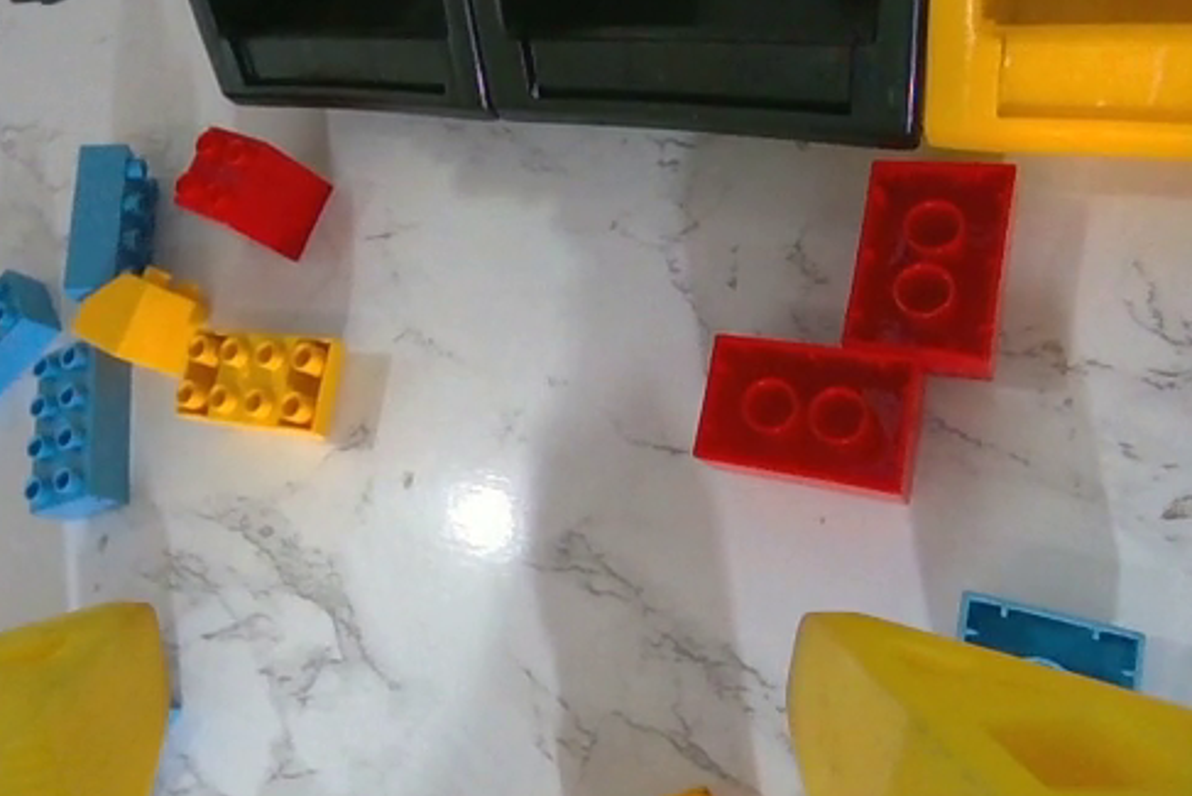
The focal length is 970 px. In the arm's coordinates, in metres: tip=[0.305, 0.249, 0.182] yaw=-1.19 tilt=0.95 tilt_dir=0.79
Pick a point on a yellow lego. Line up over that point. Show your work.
Yellow lego: pixel (268, 383)
Going straight down, the gripper lands at: (827, 691)
Offset right in the image ≈ -0.161 m
Offset up in the image ≈ 0.095 m
Image right, in the arm's axes = (cos(yaw), sin(yaw)) = (cos(-1.19), sin(-1.19)) = (0.372, -0.928)
Image up, in the arm's axes = (-sin(yaw), cos(yaw)) = (0.928, 0.372)
Move = offset right · image right + offset up · image up = -0.161 · (0.372, -0.928) + 0.095 · (0.928, 0.372) = (0.028, 0.185) m
New position = tip + move = (0.305, 0.249) + (0.028, 0.185) = (0.333, 0.434) m
Length of the move = √(0.028² + 0.185²) = 0.187 m
Lined up already (within 0.02 m)? 0.187 ≥ 0.02, so no
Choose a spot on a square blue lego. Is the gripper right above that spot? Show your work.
Square blue lego: pixel (1, 334)
Going straight down, the gripper lands at: (827, 691)
Offset right in the image ≈ -0.306 m
Offset up in the image ≈ 0.138 m
Image right, in the arm's axes = (cos(yaw), sin(yaw)) = (cos(-1.19), sin(-1.19)) = (0.372, -0.928)
Image up, in the arm's axes = (-sin(yaw), cos(yaw)) = (0.928, 0.372)
Move = offset right · image right + offset up · image up = -0.306 · (0.372, -0.928) + 0.138 · (0.928, 0.372) = (0.014, 0.335) m
New position = tip + move = (0.305, 0.249) + (0.014, 0.335) = (0.319, 0.584) m
Length of the move = √(0.014² + 0.335²) = 0.335 m
Lined up (within 0.02 m)? 0.335 ≥ 0.02, so no
